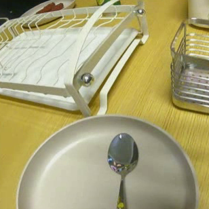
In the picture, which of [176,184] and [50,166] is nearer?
[176,184]

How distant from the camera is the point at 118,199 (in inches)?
7.97

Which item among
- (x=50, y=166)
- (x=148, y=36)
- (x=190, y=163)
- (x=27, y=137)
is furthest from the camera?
(x=148, y=36)

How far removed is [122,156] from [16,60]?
39.0cm

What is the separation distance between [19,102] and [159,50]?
0.27 m

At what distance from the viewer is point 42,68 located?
419 mm

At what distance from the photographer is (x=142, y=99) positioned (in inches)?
11.78

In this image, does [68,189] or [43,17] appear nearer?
[68,189]

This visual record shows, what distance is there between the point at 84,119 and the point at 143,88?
10.2cm

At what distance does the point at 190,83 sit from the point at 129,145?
106mm

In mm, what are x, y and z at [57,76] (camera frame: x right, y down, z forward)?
(-82, -55, 378)

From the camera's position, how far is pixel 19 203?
0.21 m

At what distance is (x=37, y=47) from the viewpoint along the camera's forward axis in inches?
19.55

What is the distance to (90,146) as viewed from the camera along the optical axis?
0.871ft

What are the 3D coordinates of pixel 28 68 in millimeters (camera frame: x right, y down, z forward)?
(-160, -89, 440)

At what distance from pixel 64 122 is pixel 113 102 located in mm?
76

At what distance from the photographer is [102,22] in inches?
19.88

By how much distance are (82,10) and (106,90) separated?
0.24 m

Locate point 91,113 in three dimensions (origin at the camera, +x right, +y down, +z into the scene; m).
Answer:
(-0.017, 0.012, 0.291)

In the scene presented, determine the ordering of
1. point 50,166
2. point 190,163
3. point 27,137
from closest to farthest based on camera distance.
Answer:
point 190,163 → point 50,166 → point 27,137

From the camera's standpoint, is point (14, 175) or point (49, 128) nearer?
point (14, 175)

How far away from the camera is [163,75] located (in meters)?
0.32

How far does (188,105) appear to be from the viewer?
25.4 centimetres
